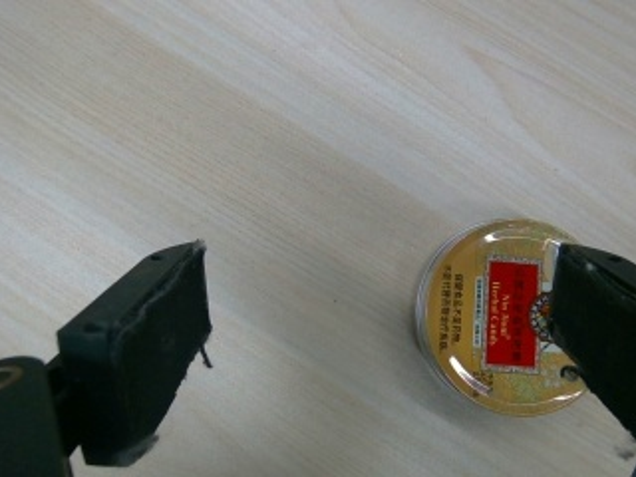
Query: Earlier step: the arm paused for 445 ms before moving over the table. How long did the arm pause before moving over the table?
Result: 445 ms
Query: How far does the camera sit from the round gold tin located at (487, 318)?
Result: Roughly 14.6 cm
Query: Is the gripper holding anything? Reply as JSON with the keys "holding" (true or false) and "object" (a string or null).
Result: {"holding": false, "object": null}
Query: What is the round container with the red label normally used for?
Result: Holding herbal candy
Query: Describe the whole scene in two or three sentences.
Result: A round gold tin with a red label lies on a pale surface with a wood grain. Two black gripper fingers come in from the left and right edges, and the right one covers part of the tin. The rest of the surface is mostly empty.
